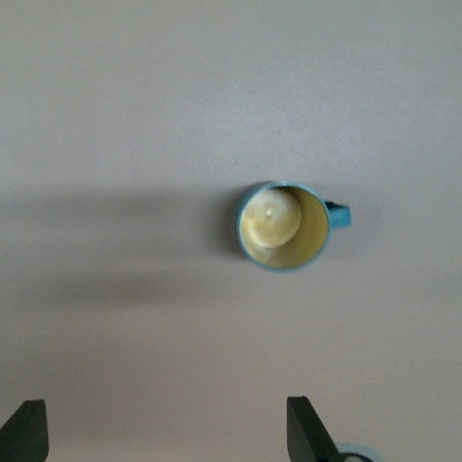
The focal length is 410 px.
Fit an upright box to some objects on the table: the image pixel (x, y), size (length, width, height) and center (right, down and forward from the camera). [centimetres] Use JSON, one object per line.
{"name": "blue mug", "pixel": [283, 226], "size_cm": [9.9, 9.3, 6.4], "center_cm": [5.3, -0.5, 43.2]}

